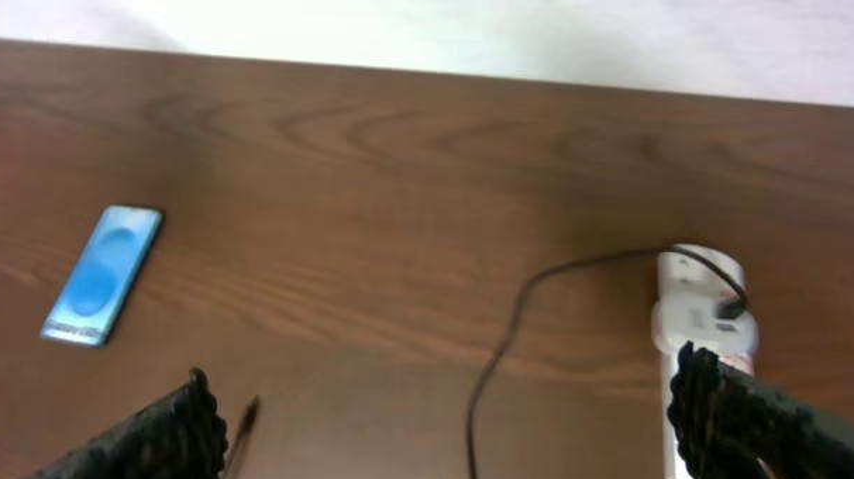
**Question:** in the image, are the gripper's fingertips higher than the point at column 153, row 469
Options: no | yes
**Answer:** yes

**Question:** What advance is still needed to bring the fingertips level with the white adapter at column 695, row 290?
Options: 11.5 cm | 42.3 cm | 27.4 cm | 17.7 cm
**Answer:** 27.4 cm

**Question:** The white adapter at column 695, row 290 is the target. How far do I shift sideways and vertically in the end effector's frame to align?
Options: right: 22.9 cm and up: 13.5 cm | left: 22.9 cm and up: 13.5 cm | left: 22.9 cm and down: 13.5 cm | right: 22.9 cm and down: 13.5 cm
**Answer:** right: 22.9 cm and down: 13.5 cm

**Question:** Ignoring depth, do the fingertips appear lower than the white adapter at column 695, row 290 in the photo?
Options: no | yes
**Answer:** yes

